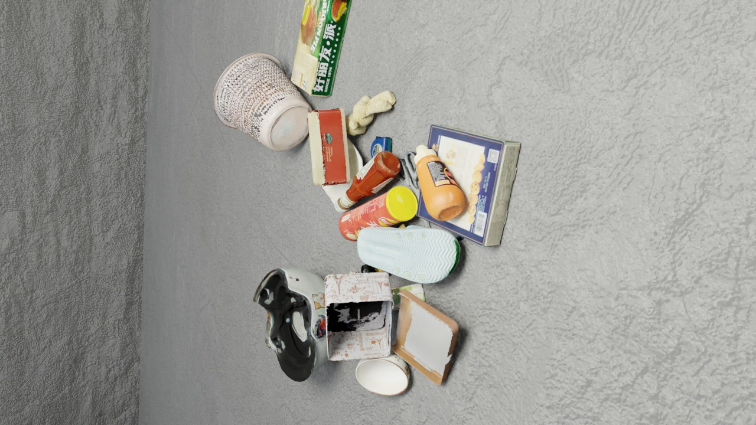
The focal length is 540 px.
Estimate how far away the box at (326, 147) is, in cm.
120.5
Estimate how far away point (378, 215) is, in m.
1.11
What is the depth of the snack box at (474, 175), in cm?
95.8
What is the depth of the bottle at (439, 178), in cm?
94.4
